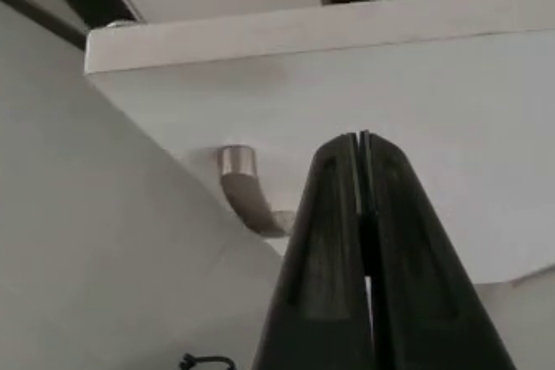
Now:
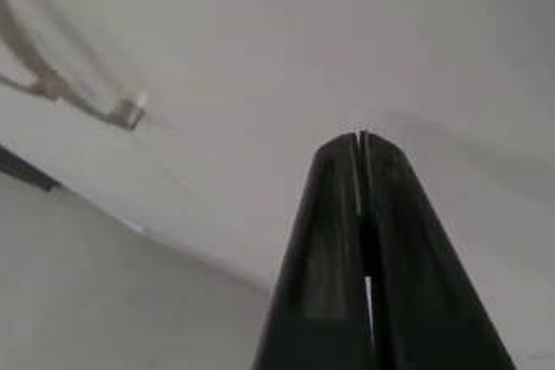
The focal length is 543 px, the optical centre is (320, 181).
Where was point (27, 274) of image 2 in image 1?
[119, 162]
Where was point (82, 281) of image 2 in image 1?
[167, 175]
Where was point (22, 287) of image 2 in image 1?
[113, 173]
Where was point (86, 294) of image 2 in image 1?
[170, 187]
